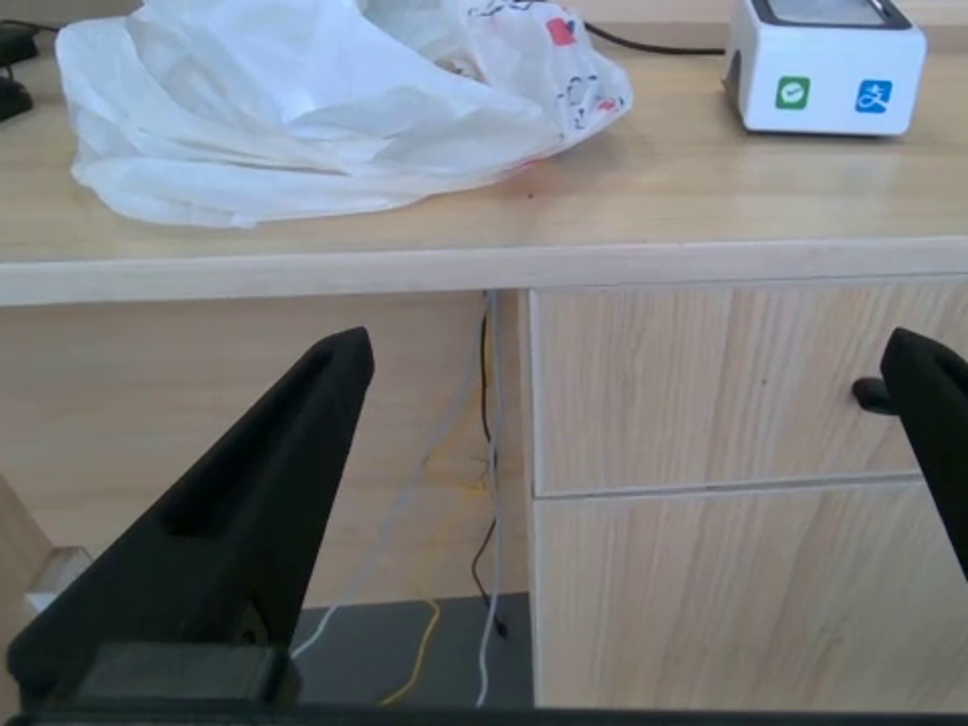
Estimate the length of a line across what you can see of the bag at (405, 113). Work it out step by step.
True span ~ 27.7 cm
Endpoints: (71, 113), (622, 113)
Span in the image = 622 - 71 = 551 px
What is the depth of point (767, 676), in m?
0.55
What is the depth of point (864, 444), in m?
0.39
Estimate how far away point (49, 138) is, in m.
0.39
